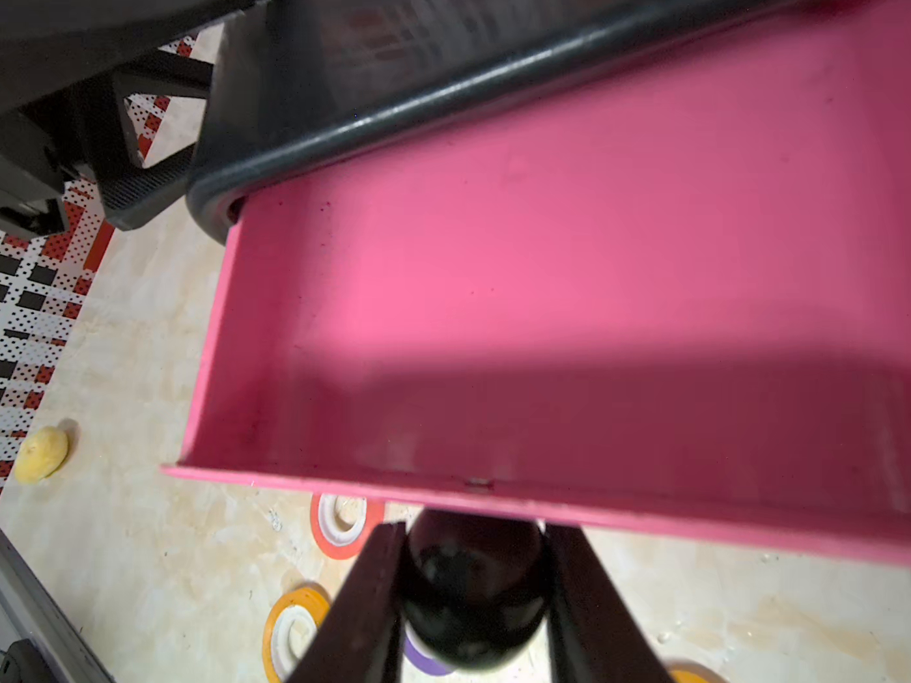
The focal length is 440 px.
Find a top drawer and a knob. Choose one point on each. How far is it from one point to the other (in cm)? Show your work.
Top drawer: pixel (584, 262), depth ≈ 10.9 cm
Knob: pixel (471, 607), depth ≈ 7.3 cm
Difference across the image ≈ 6.4 cm
Depth difference = 10.9 - 7.3 = 3.6 cm
Straight-line distance = sqrt(difference across the image^2 + depth difference^2) = sqrt(6.4^2 + 3.6^2) = 7.3 cm
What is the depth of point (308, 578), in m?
0.287
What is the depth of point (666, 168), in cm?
10.5
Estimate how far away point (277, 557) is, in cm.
30.2
